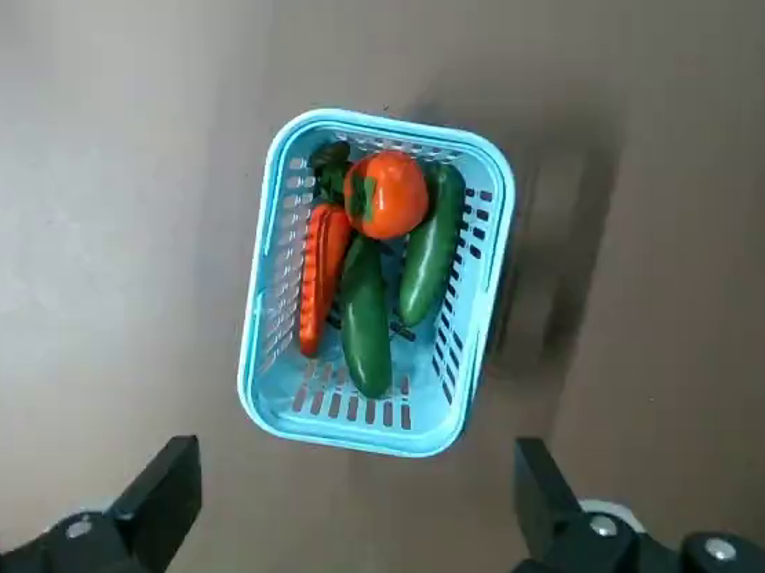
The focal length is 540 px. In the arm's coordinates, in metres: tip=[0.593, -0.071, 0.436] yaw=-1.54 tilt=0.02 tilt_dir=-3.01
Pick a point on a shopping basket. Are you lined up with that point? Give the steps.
Shopping basket: pixel (266, 376)
Going straight down, the gripper lands at: (382, 258)
Error right in the image ≈ -0.106 m
Error up in the image ≈ -0.100 m
Image right, in the arm's axes = (cos(yaw), sin(yaw)) = (cos(-1.54), sin(-1.54)) = (0.031, -1.000)
Image up, in the arm's axes = (-sin(yaw), cos(yaw)) = (1.000, 0.031)
Move = error right * image right + error up * image up = -0.106 * (0.031, -1.000) + (-0.100) * (1.000, 0.031) = (-0.103, 0.103) m
Goal = tip + move = (0.593, -0.071) + (-0.103, 0.103) = (0.490, 0.032) m
Distance to move = sqrt((-0.103)^2 + 0.103^2) = 0.146 m
Lined up (within 0.02 m)? 0.146 >= 0.02, so no
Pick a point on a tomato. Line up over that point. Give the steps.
Tomato: pixel (386, 194)
Going straight down, the gripper lands at: (382, 258)
Error right in the image ≈ 0.004 m
Error up in the image ≈ 0.066 m
Image right, in the arm's axes = (cos(yaw), sin(yaw)) = (cos(-1.54), sin(-1.54)) = (0.031, -1.000)
Image up, in the arm's axes = (-sin(yaw), cos(yaw)) = (1.000, 0.031)
Move = error right * image right + error up * image up = 0.004 * (0.031, -1.000) + 0.066 * (1.000, 0.031) = (0.066, -0.002) m
Goal = tip + move = (0.593, -0.071) + (0.066, -0.002) = (0.659, -0.073) m
Distance to move = sqrt(0.066^2 + (-0.002)^2) = 0.066 m
Lined up to begin with (within 0.02 m)? 0.066 >= 0.02, so no
